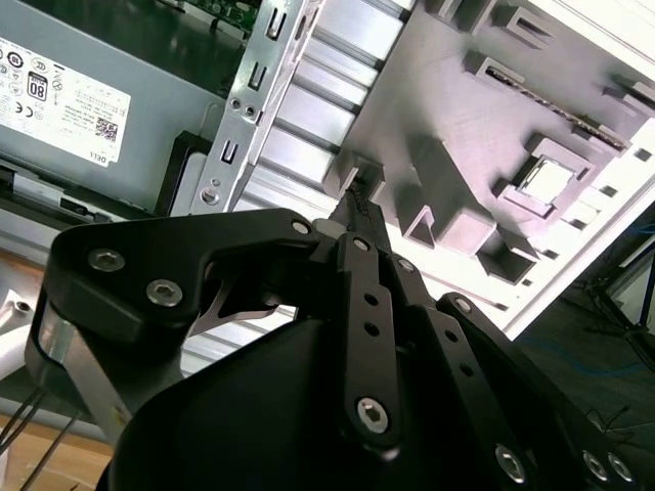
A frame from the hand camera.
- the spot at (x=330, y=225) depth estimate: 142 mm.
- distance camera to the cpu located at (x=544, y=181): 355 mm.
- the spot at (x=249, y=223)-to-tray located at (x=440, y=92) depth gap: 223 mm.
